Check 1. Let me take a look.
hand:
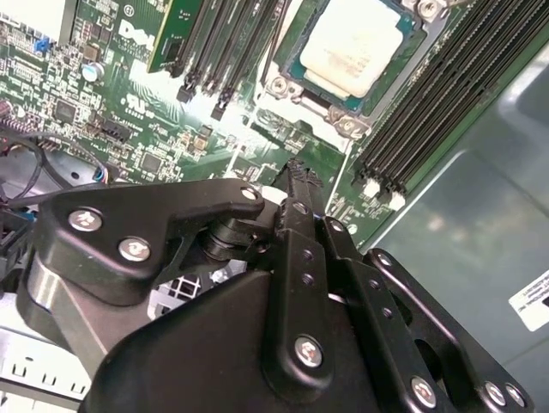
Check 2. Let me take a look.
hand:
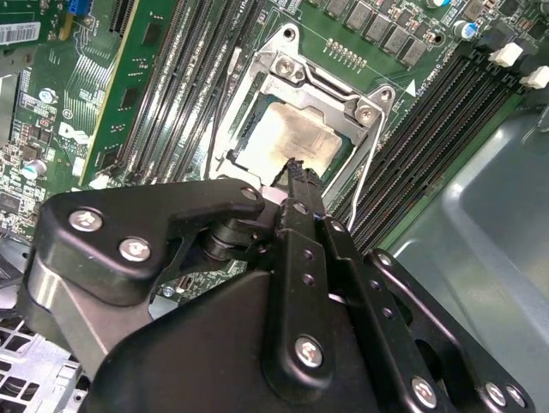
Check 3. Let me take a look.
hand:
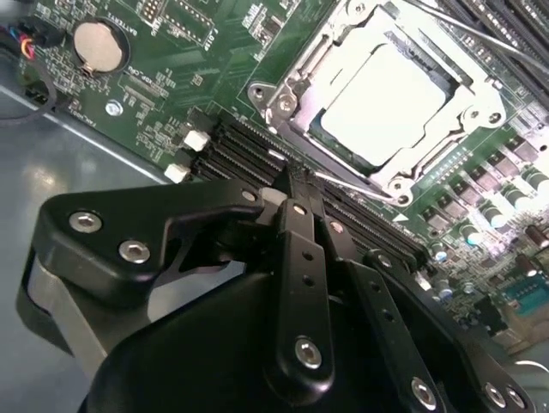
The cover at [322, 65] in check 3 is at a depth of 14.1 centimetres.
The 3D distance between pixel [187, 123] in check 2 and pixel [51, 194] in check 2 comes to 9.7 centimetres.
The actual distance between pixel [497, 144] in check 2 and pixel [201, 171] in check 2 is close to 16.0 centimetres.
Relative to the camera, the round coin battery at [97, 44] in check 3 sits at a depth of 14.1 centimetres.
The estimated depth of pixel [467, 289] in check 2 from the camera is 15.7 centimetres.
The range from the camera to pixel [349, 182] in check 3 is 17.6 centimetres.
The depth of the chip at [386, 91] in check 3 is 14.4 centimetres.
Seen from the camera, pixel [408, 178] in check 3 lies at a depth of 16.9 centimetres.
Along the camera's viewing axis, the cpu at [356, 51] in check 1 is 17.7 centimetres out.
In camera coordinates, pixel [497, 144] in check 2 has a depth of 17.9 centimetres.
